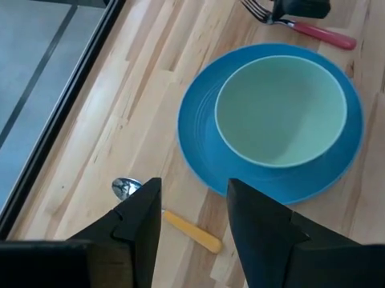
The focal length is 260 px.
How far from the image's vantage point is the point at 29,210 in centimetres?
45.5

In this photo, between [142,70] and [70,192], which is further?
[142,70]

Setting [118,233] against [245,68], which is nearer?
[118,233]

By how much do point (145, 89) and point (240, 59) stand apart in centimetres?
17.7

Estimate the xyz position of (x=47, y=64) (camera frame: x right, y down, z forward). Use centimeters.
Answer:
(-112.1, -61.4, 191.8)

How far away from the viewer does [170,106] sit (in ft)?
1.499

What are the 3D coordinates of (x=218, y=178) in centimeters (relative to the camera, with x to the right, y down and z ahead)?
(3.7, 5.0, 37.7)

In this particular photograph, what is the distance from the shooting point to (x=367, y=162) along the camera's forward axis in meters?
0.355

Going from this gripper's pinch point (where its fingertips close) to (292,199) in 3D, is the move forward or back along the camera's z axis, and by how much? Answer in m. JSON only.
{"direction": "forward", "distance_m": 0.223}

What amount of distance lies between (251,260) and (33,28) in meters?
2.647

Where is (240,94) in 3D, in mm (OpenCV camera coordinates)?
(64, -68, 360)

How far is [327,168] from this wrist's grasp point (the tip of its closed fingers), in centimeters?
28.6

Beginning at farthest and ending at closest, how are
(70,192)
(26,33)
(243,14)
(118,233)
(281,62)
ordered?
(26,33)
(243,14)
(70,192)
(281,62)
(118,233)

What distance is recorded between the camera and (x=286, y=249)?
63mm

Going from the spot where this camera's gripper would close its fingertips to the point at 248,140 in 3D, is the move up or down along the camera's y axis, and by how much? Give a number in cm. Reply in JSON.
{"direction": "up", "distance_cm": 2.5}

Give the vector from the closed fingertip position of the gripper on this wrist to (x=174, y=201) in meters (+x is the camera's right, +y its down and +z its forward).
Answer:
(-0.031, 0.070, 0.288)

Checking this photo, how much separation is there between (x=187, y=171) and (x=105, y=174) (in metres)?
0.147

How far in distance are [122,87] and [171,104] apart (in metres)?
0.114

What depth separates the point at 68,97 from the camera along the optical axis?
19.98 inches

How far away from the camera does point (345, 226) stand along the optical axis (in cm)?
33.6

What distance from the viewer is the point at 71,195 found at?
17.54 inches

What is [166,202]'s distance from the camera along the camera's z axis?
1.316 ft

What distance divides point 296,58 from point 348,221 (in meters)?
0.216

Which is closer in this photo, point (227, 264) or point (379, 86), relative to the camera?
point (227, 264)

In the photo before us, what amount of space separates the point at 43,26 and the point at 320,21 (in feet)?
7.618

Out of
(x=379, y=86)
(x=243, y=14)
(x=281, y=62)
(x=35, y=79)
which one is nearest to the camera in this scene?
(x=281, y=62)

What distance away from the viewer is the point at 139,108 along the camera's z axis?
0.471m
